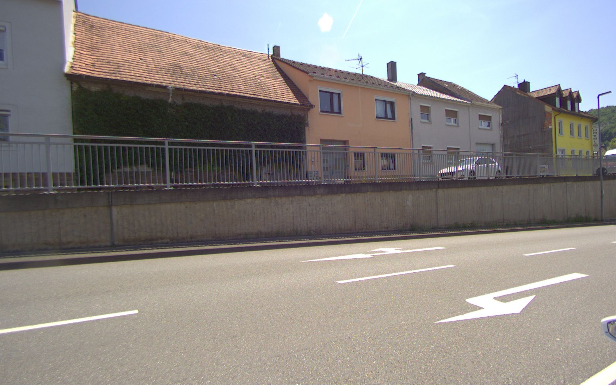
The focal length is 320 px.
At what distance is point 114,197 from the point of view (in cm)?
772

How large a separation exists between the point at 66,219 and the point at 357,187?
8465 mm

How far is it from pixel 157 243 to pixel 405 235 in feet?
26.0

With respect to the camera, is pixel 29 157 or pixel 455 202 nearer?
pixel 29 157

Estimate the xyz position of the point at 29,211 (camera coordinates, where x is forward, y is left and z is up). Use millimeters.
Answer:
(6970, 6196, -349)

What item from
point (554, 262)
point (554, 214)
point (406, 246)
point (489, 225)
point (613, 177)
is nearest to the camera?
point (554, 262)

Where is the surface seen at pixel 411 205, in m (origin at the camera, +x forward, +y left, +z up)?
(12.96, -4.15, -0.43)

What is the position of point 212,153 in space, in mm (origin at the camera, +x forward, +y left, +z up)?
(15320, 4755, 1943)

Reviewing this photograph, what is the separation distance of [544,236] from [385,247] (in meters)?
7.37

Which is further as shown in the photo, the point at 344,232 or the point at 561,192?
the point at 561,192

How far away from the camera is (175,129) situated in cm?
1436

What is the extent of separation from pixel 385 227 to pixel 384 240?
2.29 metres

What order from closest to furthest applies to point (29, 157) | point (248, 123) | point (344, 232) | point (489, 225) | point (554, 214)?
point (344, 232) → point (29, 157) → point (489, 225) → point (248, 123) → point (554, 214)

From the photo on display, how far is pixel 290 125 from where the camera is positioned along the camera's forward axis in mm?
17649

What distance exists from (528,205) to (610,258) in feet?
35.7

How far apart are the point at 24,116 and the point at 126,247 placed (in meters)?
8.67

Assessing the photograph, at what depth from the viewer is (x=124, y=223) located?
7884 mm

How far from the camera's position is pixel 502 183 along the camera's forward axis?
53.7 ft

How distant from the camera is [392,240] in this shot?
33.4 ft

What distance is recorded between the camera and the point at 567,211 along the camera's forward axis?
19944 mm

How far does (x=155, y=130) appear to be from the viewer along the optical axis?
1396 cm

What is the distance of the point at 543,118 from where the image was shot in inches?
1418

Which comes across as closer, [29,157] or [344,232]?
[344,232]
